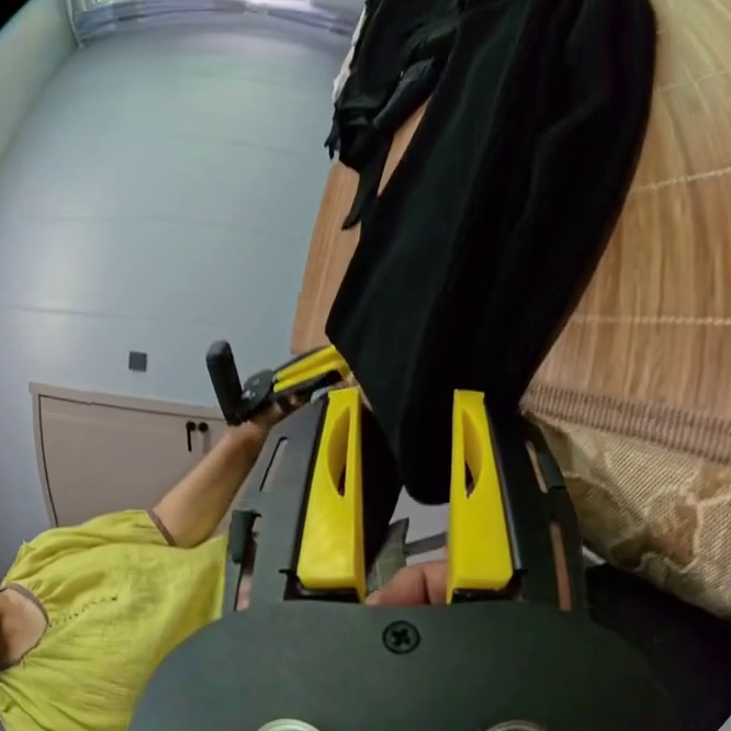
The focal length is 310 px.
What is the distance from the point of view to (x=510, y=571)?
0.171 feet

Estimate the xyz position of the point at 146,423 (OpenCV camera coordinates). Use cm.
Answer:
(-138.1, 30.9, 164.7)

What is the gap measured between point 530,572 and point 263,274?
192.8 centimetres

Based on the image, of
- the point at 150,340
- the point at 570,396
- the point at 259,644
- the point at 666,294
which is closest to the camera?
the point at 259,644

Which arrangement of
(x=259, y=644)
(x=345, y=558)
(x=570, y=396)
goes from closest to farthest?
(x=259, y=644) → (x=345, y=558) → (x=570, y=396)

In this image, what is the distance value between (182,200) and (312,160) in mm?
837

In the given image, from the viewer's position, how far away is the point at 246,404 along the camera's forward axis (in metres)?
0.44

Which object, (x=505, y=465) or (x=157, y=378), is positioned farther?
(x=157, y=378)

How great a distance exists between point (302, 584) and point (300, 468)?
3.3 centimetres

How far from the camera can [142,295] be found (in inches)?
60.90

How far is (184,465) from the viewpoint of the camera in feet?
5.75

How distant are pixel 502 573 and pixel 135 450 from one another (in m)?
2.23

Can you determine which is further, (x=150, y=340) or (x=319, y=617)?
(x=150, y=340)

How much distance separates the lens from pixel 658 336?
0.10 m

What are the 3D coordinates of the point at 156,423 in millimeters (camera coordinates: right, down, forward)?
(-1319, 313, 1672)

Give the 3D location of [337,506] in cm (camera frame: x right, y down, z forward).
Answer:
(-0.8, 3.5, 7.2)

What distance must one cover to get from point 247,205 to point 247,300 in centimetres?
58.5

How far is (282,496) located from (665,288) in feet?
0.59

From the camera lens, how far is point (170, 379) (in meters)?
1.65

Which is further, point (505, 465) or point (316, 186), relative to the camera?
point (316, 186)

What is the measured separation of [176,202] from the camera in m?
1.56

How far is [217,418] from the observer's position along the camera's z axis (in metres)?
1.81

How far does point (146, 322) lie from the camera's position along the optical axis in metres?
1.57
